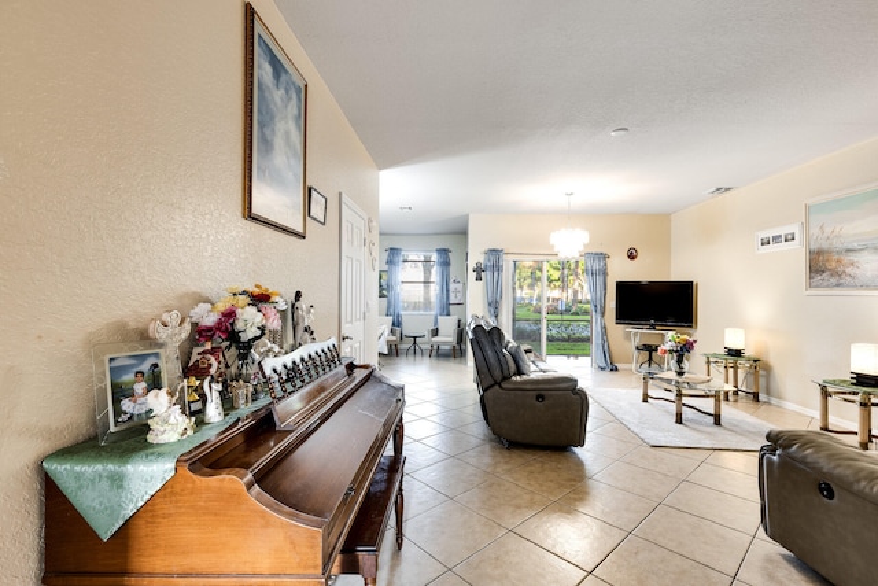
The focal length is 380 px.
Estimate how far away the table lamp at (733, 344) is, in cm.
491.0
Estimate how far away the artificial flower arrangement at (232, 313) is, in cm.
131.3
